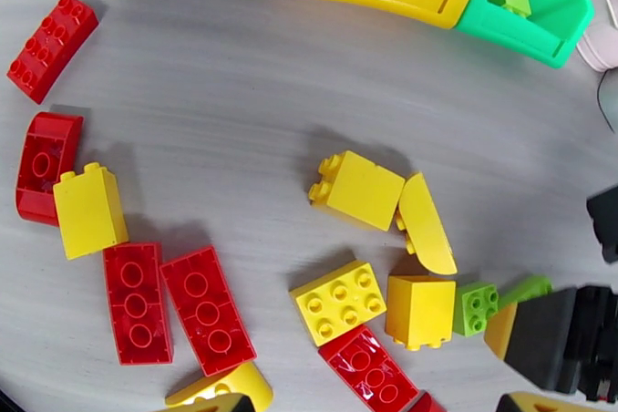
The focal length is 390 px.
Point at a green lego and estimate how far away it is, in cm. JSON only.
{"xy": [477, 300], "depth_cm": 26.3}
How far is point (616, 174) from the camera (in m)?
0.383
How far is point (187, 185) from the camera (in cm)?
19.8
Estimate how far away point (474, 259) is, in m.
0.283
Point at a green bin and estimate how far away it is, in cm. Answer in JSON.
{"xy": [548, 36], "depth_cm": 25.5}
